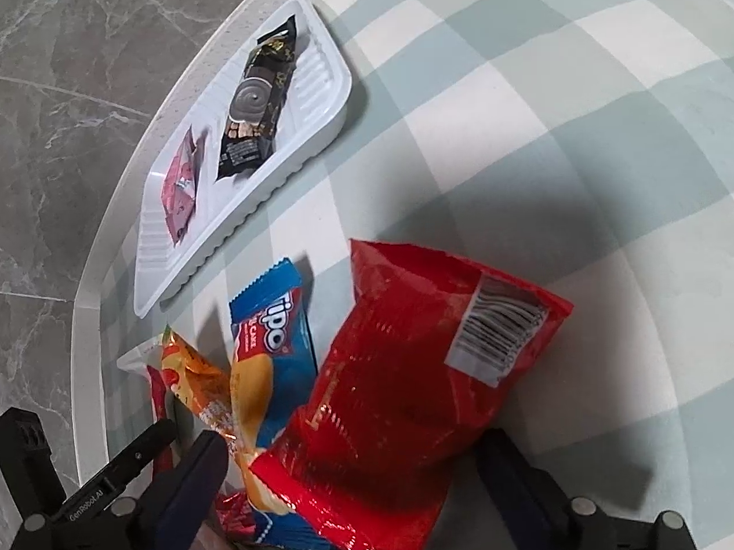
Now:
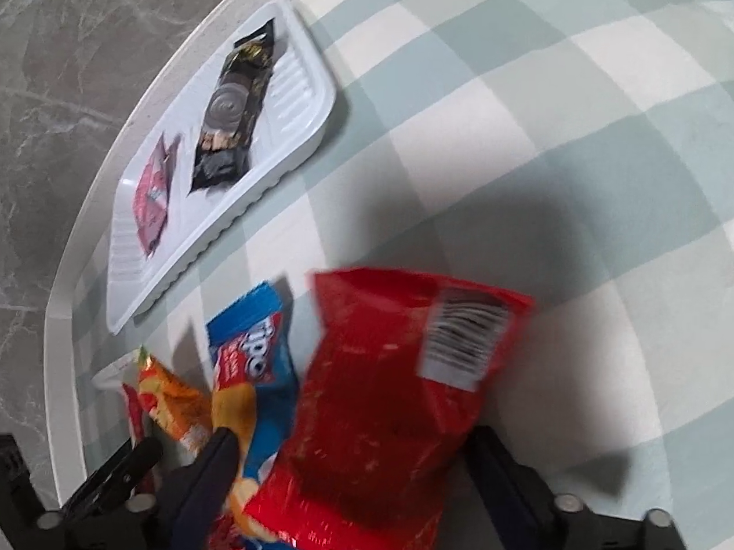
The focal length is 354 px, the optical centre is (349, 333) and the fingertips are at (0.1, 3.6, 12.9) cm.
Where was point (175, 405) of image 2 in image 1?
[196, 381]
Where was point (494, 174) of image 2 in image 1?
[503, 151]
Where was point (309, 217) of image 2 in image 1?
[330, 199]
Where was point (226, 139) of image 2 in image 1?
[251, 128]
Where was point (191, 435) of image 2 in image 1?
[209, 410]
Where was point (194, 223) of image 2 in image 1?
[219, 208]
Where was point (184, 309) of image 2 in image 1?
[209, 292]
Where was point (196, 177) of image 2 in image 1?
[222, 165]
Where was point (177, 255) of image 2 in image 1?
[203, 239]
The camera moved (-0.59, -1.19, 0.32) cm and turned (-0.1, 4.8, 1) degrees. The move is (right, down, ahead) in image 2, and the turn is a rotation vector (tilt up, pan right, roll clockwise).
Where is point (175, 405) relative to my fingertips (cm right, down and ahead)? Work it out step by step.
Match in image 1: (196, 381)
Lens distortion: too large to triangulate
Estimated depth: about 18.4 cm
Right of the camera: about -10.1 cm
Down from the camera: about 4.2 cm
From the fingertips = (right, down, depth) - fingertips = (-10.1, 4.2, 18.4) - (0.1, 3.6, 12.9) = (-10.2, 0.6, 5.5) cm
Would closing now pinch that exact spot? no
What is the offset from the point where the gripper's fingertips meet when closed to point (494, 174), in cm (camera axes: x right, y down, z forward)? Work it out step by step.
Match in image 1: (503, 151)
Lens distortion: too large to triangulate
Estimated depth: about 11.8 cm
Right of the camera: about 5.6 cm
Down from the camera: about -6.1 cm
From the fingertips = (right, down, depth) - fingertips = (5.6, -6.1, 11.8) - (0.1, 3.6, 12.9) = (5.5, -9.7, -1.1) cm
Would closing now pinch that exact spot? no
